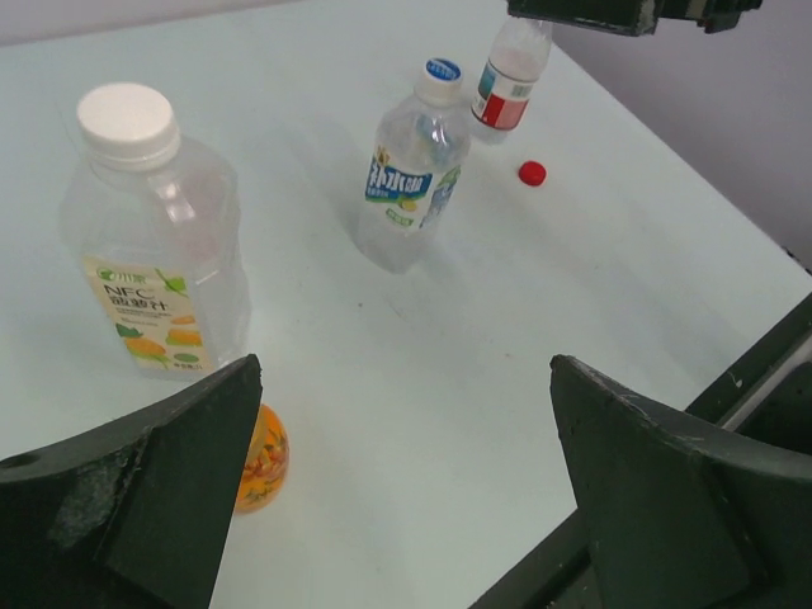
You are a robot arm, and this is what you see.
Moving sideways at a steady speed, the large bottle at (150, 208) would exit the picture slowest by heading which way, right or left?
1) left
2) right
=> 2)
To move the red cap at (530, 171) to the centre of the picture, should it be slid left or right?
1) left
2) right
=> 1)
If a portrait-mode effect kept the foreground crisp and blurred the background, which of the red cap at (530, 171) or the large bottle at (150, 208) would end up blurrier?
1) the red cap
2) the large bottle
=> 1)
Does nudging the red cap at (530, 171) on its right side, as the camera sees it, move it closer or farther, relative to the large bottle at (150, 208)?
1) closer
2) farther
=> 1)
